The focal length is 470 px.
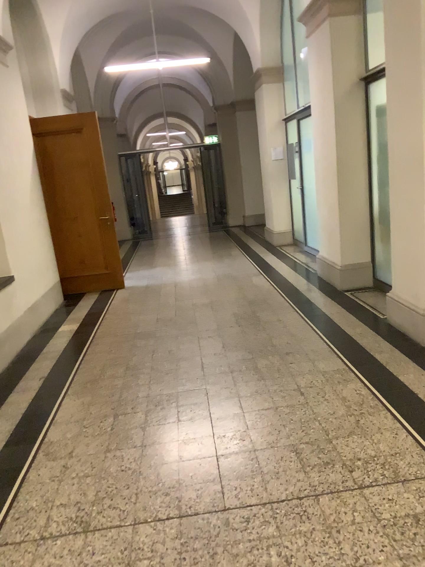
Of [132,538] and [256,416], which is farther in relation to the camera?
[256,416]

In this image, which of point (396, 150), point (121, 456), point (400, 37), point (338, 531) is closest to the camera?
point (338, 531)

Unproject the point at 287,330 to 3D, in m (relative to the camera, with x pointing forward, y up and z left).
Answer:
(4.20, -0.43, -0.66)

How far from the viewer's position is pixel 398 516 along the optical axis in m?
1.92

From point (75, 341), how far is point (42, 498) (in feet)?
7.54

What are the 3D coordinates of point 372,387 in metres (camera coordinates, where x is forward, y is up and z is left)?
(2.97, -0.67, -1.00)

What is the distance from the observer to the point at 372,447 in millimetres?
2375

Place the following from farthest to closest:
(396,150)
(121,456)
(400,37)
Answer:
(396,150)
(400,37)
(121,456)

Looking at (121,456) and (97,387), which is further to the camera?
(97,387)

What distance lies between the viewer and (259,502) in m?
2.08

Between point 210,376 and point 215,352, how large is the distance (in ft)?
1.57

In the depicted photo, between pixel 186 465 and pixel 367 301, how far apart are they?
2838 mm

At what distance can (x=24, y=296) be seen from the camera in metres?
4.68

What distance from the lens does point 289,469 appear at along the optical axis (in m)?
2.27

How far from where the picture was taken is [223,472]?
2.32 m

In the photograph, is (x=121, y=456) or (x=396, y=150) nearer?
(x=121, y=456)

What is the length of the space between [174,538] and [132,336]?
2644 mm

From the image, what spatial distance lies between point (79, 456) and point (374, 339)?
2387 millimetres

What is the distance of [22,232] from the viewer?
4.82 m

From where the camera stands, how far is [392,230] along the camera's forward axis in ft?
12.5

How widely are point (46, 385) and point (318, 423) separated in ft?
6.79

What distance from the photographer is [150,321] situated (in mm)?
4871

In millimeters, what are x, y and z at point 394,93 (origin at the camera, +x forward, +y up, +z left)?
(3482, 1395, -1336)
